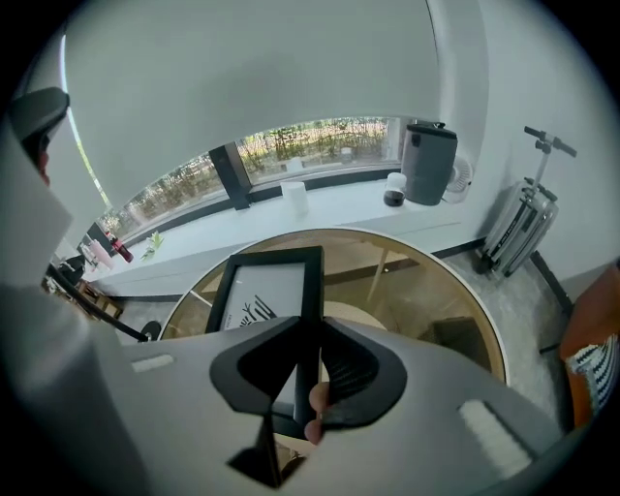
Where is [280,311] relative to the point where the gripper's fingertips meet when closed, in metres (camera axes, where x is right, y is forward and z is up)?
(-0.018, 0.010, -0.002)

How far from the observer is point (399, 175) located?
1.367ft

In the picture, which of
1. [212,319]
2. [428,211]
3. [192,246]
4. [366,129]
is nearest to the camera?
[212,319]

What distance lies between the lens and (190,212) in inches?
26.83

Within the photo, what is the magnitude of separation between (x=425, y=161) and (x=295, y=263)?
543mm

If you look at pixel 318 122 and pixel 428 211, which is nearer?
pixel 428 211

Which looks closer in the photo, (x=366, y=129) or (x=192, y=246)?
(x=192, y=246)

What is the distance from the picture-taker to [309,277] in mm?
124

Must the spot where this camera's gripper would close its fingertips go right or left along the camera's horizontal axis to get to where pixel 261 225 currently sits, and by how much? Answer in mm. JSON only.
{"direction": "left", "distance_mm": 176}

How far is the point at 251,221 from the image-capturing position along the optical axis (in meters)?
0.560

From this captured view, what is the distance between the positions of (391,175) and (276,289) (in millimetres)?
512

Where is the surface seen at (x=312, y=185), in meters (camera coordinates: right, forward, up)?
(0.013, 0.668, 0.291)

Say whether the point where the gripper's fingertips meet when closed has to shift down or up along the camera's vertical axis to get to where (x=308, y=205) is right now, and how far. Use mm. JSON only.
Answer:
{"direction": "up", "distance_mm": 206}

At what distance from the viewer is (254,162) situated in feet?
2.189

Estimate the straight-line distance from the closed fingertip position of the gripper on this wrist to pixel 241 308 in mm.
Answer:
58

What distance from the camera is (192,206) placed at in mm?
722

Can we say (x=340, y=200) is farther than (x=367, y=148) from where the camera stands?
No

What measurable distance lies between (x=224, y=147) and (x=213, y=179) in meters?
0.303

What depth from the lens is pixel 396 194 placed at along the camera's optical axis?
447 millimetres

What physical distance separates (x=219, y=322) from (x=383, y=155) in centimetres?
98.0

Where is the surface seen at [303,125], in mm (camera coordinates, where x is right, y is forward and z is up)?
(-29, 583, 580)

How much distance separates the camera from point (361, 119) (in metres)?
0.582

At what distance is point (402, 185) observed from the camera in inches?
16.88

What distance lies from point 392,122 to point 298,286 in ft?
3.141

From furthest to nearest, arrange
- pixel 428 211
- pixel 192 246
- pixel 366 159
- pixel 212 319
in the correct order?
pixel 366 159, pixel 192 246, pixel 428 211, pixel 212 319

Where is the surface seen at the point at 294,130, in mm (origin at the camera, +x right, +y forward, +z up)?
(-71, 594, 559)

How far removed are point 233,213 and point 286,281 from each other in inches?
25.36
